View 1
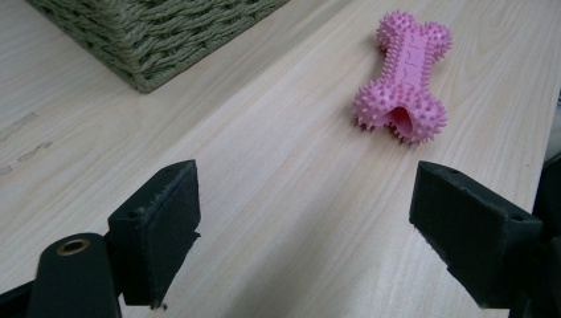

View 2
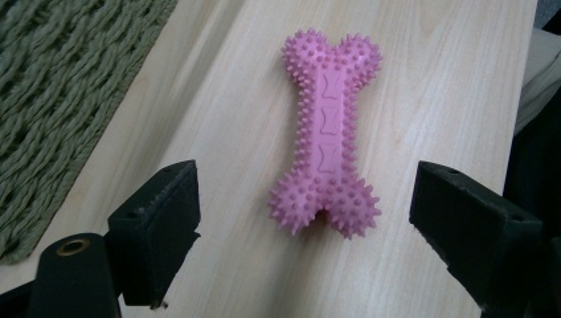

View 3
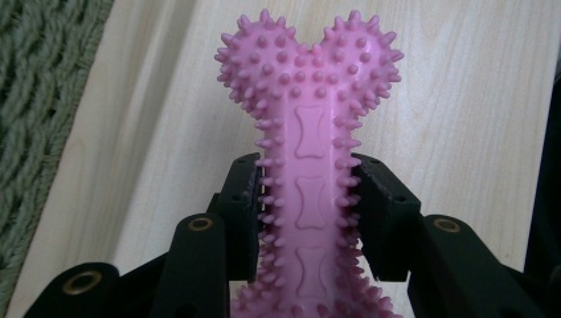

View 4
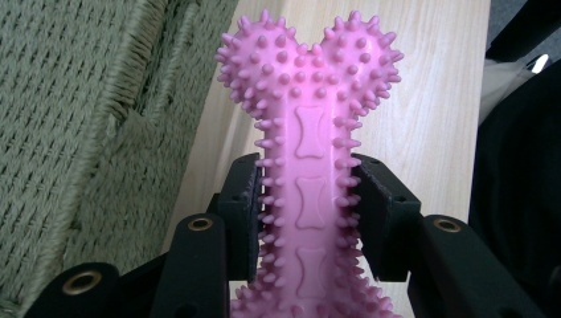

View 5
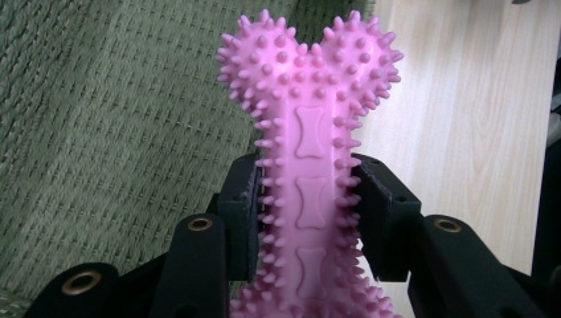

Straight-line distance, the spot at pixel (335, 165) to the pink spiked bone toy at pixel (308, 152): 8 millimeters.
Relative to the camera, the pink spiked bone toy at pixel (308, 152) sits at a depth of 72 millimeters.
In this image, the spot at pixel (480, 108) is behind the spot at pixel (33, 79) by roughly 48 millimeters.
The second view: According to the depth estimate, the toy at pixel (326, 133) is 151 millimeters from the camera.
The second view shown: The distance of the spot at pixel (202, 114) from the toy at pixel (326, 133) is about 82 millimeters.
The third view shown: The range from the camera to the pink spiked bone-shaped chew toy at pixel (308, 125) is 72 millimeters.
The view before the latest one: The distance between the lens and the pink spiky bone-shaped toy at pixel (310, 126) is 72 millimeters.
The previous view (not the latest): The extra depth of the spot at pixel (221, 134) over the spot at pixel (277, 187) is 172 millimeters.
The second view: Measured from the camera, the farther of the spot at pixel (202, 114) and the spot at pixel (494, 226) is the spot at pixel (202, 114).
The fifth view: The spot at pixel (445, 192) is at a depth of 287 millimeters.
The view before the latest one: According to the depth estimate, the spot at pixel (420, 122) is 254 millimeters from the camera.
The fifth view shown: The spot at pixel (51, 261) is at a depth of 251 millimeters.
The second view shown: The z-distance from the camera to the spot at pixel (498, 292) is 66 millimeters.
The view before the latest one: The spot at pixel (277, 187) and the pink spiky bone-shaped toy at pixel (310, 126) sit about 17 millimeters from each other.
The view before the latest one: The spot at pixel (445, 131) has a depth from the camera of 253 millimeters.
